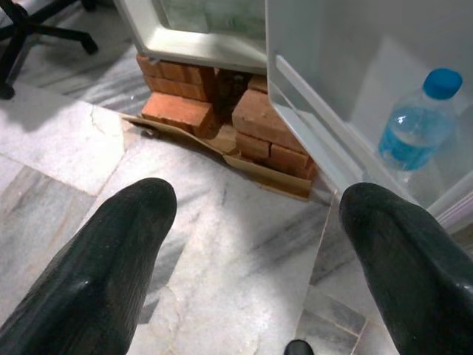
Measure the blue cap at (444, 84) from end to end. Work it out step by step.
Physical size: about 3.0 cm
Edge pixels: (429, 75), (456, 92)
Size in the image = sqrt((456 - 429)^2 + (92 - 75)^2) = 32 px
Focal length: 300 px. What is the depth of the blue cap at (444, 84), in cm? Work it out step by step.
Distance from the camera = focal length * physical size / size in the image = 300 * 3.0 / 32 = 28.1 cm
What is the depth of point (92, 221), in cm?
6.9
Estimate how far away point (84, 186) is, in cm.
90.0
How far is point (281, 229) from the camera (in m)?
0.765
